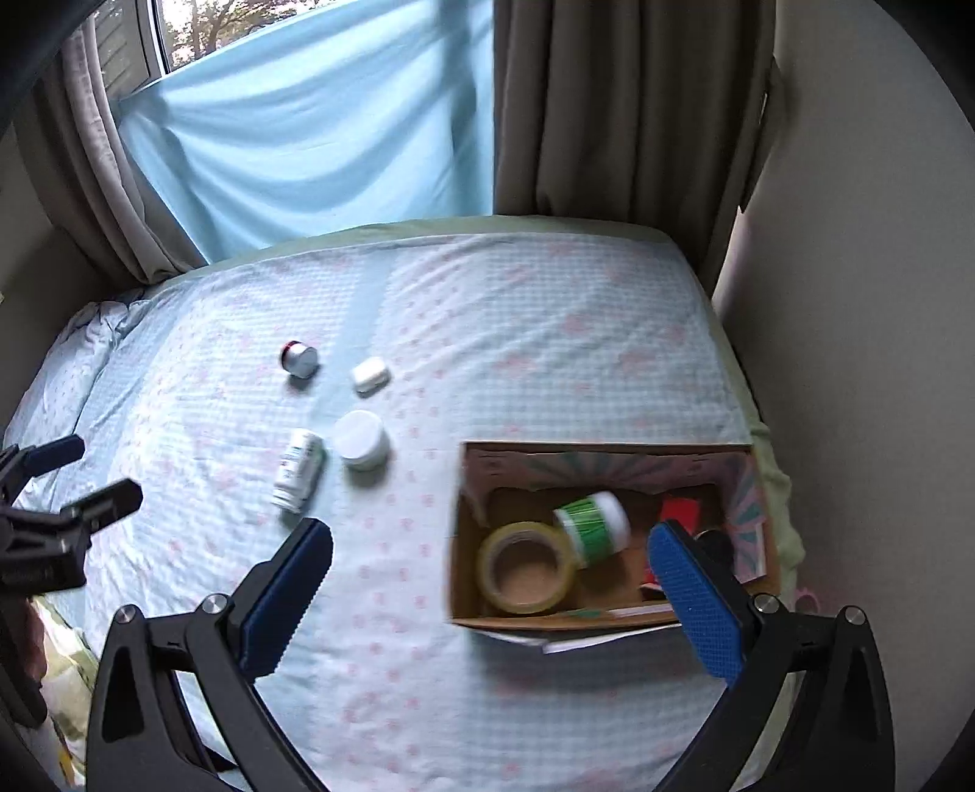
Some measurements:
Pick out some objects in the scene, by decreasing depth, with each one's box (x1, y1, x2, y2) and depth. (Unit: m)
- light blue cloth: [7, 217, 765, 792]; 0.552 m
- round white container: [332, 410, 390, 471]; 0.439 m
- white pill bottle: [271, 429, 324, 514]; 0.425 m
- cardboard box: [448, 442, 779, 648]; 0.414 m
- tan tape roll: [477, 522, 576, 615]; 0.392 m
- red box: [641, 495, 701, 592]; 0.352 m

